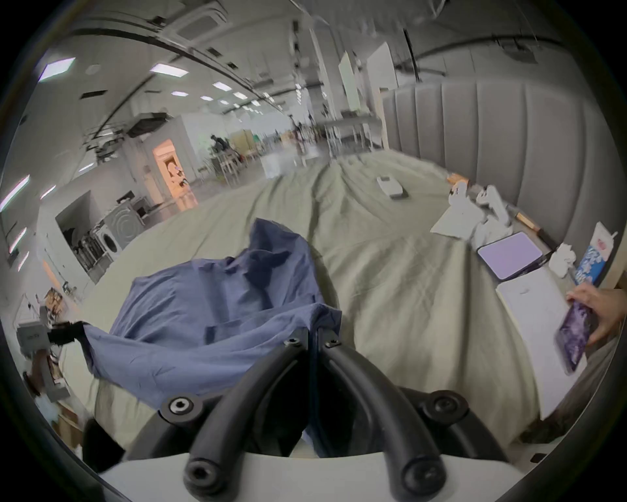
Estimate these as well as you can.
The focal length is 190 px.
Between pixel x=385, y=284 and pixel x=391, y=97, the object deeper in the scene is pixel x=391, y=97.
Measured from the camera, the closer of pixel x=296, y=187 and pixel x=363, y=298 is pixel x=363, y=298.
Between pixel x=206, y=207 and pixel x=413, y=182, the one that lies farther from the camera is pixel x=206, y=207.
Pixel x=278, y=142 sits 6.32m from the camera.
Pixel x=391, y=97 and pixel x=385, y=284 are 0.91m apart.
